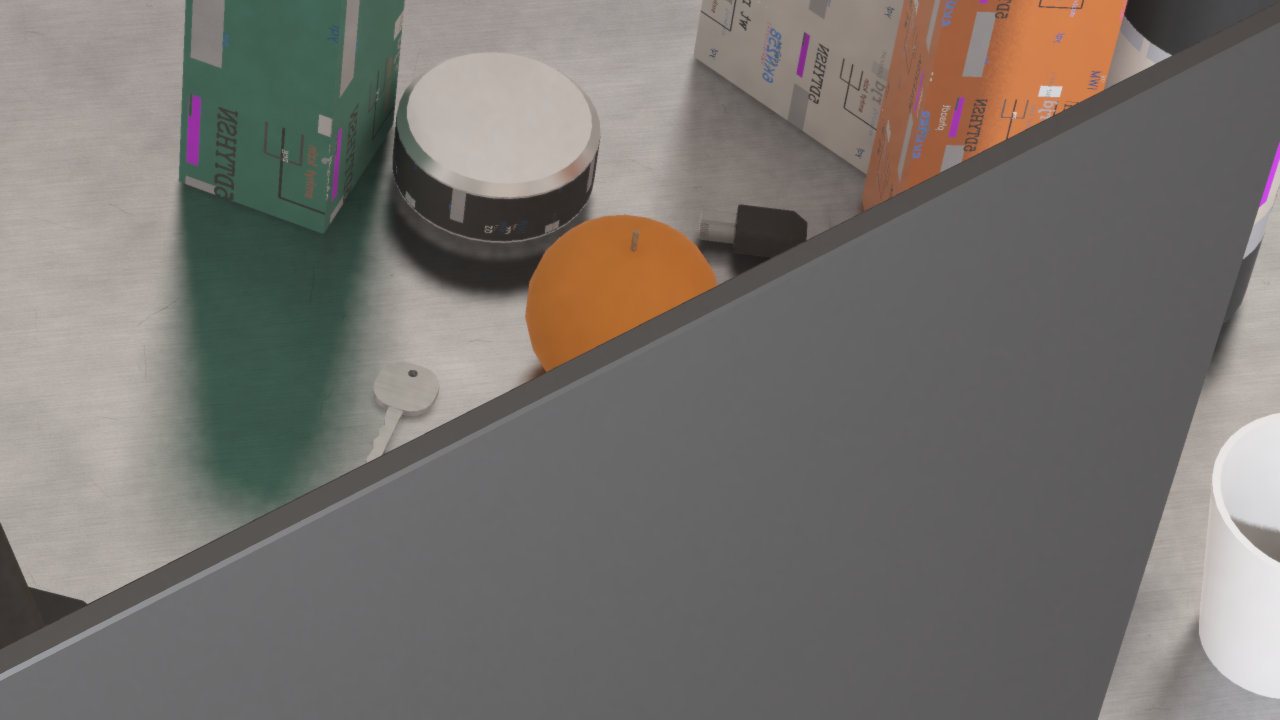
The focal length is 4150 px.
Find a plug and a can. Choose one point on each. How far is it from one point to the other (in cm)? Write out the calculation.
Plug: pixel (754, 229), depth ≈ 172.0 cm
Can: pixel (495, 147), depth ≈ 170.6 cm
Difference in the image plane ≈ 11.2 cm
Depth difference = 172.0 − 170.6 = 1.4 cm
Total distance = √(difference in the image plane² + depth difference²) = √(11.2² + 1.4²) = 11.3 cm
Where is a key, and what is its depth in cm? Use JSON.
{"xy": [402, 398], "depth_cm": 165.1}
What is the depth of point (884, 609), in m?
1.23
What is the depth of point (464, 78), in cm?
173.2
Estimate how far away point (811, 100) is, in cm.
176.7
